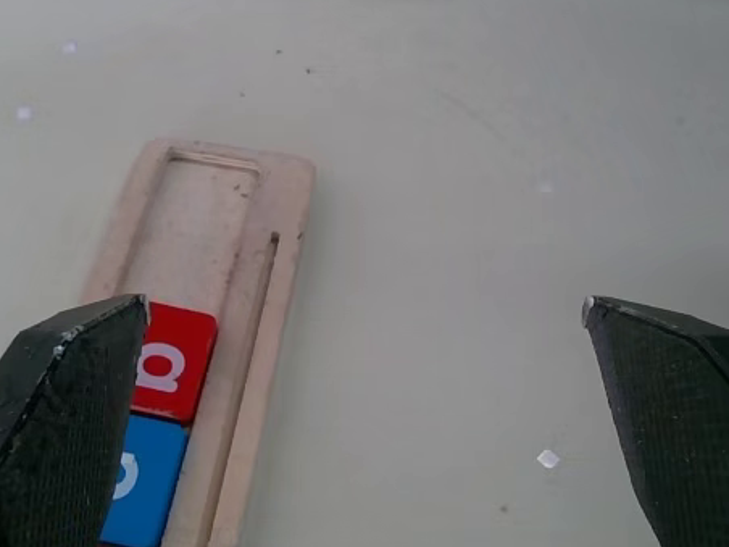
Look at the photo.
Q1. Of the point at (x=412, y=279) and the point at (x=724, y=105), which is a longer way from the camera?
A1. the point at (x=724, y=105)

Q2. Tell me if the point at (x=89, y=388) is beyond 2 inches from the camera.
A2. yes

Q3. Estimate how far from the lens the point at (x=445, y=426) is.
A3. 7.2 inches

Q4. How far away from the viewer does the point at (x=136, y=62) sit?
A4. 9.1 inches

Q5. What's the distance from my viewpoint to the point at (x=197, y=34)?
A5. 9.5 inches

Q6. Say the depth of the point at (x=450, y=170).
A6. 8.9 inches

